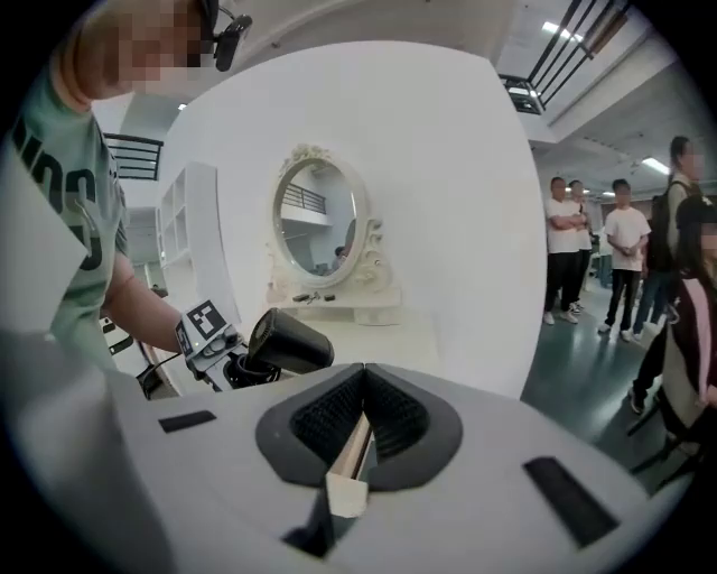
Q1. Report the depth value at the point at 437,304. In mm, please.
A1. 700 millimeters.

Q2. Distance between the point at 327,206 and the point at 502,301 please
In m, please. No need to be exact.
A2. 0.92 meters.

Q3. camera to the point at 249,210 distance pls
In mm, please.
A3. 902 millimeters.

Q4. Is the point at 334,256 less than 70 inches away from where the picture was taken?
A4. Yes.

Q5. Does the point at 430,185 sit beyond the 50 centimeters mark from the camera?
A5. Yes.

